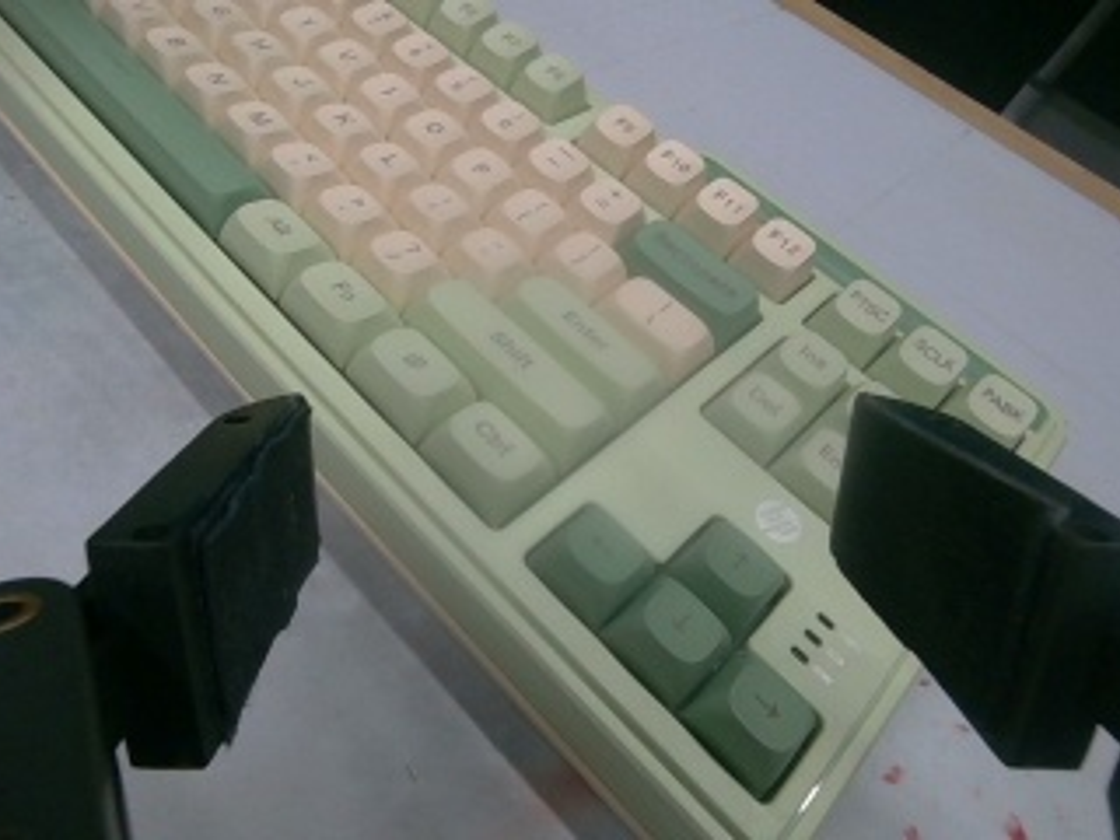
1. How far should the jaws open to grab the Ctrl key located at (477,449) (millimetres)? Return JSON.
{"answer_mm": 22}
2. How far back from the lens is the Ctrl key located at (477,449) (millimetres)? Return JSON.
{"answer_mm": 145}
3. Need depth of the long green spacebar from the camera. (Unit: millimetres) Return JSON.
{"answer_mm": 176}
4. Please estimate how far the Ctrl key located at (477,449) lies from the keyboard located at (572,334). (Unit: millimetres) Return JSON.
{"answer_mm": 39}
